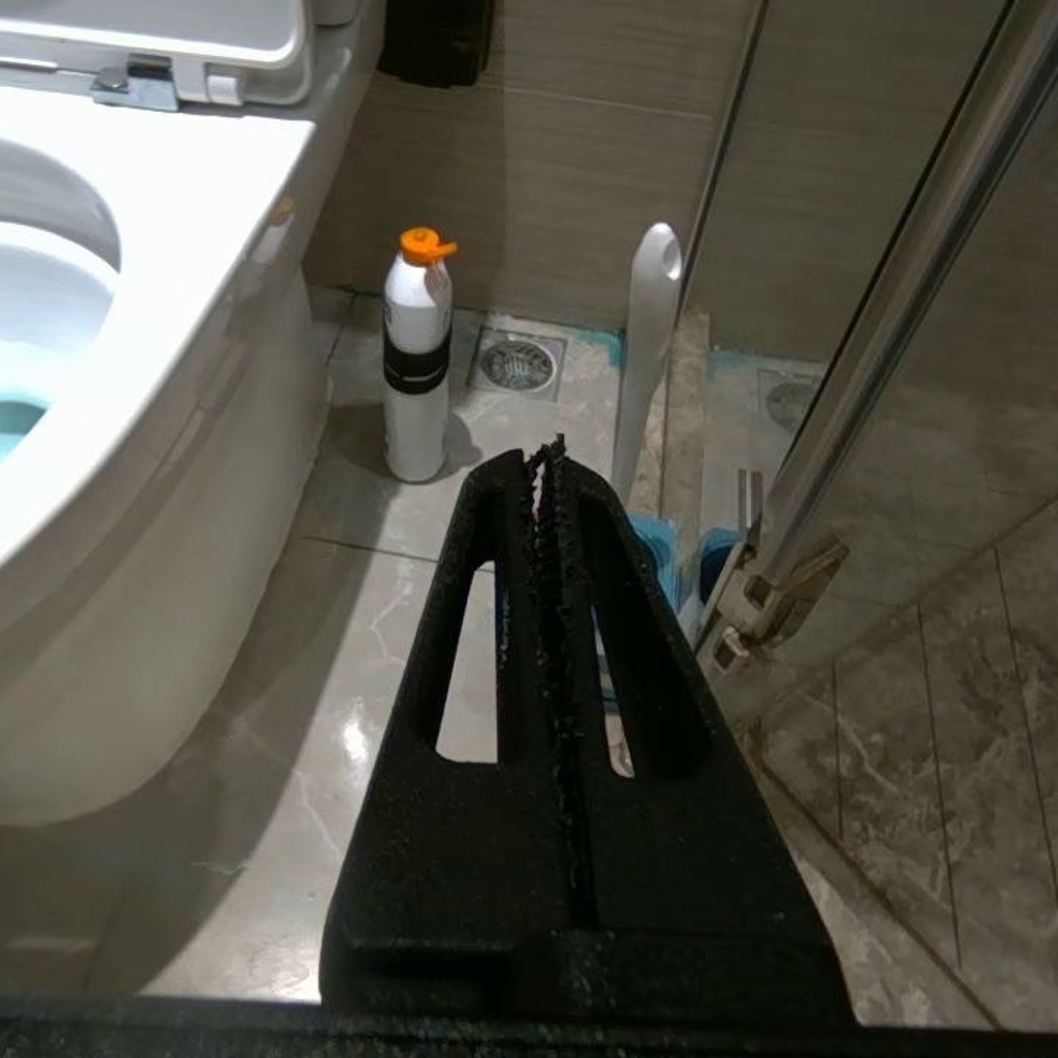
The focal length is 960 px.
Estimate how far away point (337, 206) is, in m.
1.012
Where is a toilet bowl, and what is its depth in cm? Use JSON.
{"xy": [187, 193], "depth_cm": 55.6}
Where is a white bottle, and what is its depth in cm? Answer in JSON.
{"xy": [416, 369], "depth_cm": 81.9}
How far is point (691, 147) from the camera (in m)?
0.888
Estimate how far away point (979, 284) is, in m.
0.343
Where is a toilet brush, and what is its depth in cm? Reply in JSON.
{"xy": [647, 315], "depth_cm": 52.2}
